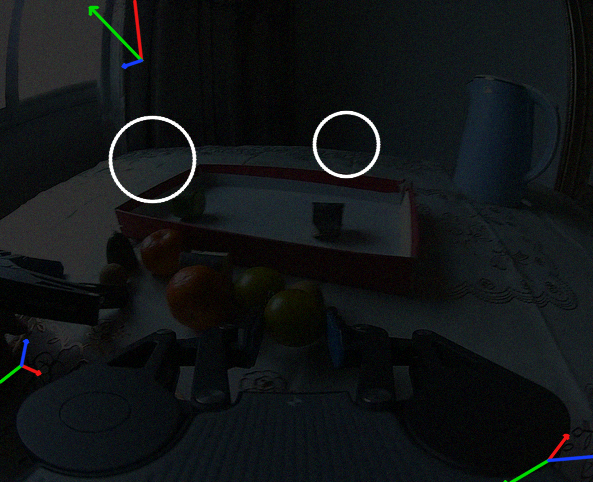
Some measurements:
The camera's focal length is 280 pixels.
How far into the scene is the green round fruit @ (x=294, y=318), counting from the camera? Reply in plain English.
That's 0.129 meters.
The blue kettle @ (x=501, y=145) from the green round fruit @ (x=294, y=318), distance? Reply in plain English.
I'd say 0.478 meters.
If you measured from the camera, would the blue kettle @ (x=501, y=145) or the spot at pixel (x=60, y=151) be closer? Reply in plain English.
The blue kettle @ (x=501, y=145), it seems.
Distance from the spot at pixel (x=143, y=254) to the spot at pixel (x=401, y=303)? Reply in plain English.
0.221 meters or so.
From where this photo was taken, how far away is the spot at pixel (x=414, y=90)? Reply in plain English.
The camera is 1.006 meters from the spot at pixel (x=414, y=90).
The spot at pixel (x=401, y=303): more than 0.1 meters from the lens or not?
Yes
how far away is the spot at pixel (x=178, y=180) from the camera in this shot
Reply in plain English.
I'd estimate 0.383 meters.
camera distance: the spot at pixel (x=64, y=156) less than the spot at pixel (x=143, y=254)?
No
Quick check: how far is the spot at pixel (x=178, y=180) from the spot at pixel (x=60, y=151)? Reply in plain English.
It's about 0.768 meters.
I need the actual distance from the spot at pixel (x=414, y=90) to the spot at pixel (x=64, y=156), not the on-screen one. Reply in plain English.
1.398 meters
